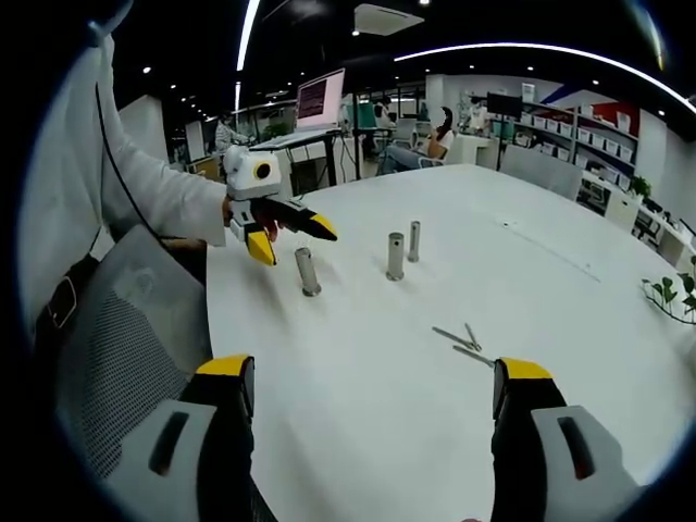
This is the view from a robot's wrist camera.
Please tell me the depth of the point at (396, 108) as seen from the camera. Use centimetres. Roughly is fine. I'd estimate 470 cm.
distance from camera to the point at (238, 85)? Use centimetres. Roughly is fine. It's 365 cm away.
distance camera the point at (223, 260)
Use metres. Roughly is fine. Its depth is about 0.38 m.
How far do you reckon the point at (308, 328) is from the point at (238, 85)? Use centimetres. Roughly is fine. roughly 621 cm
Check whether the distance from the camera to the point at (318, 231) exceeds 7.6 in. yes
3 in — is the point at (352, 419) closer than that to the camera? no
